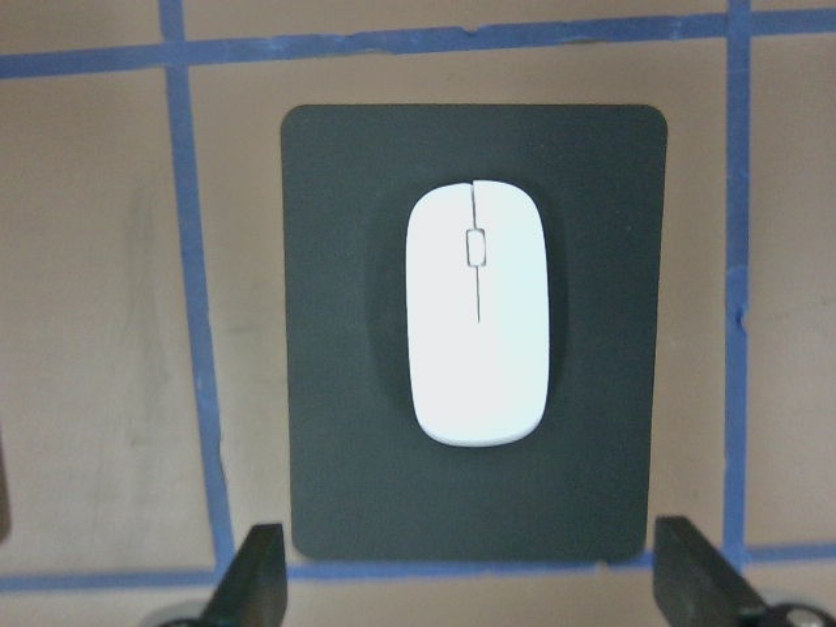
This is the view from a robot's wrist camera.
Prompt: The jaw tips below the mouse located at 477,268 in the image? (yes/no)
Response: Yes.

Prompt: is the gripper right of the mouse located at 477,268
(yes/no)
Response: no

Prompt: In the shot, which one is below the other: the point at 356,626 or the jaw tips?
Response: In the shot, the point at 356,626 is below the jaw tips.

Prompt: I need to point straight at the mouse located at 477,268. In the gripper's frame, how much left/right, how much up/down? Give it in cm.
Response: Move the gripper 1.1 cm to the right and 6.6 cm up.

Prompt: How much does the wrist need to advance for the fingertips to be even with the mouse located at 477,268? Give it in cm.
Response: Still 9.7 cm.

